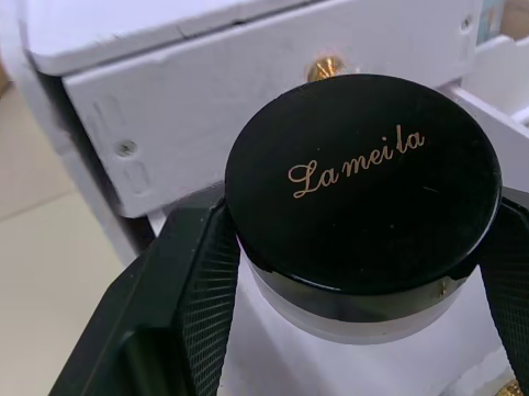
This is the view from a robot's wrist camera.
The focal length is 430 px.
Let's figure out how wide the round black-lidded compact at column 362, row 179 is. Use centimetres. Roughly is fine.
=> ~5 cm
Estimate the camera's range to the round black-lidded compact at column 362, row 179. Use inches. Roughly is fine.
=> ~3 in
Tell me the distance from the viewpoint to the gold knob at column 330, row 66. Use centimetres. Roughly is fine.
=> ~14 cm
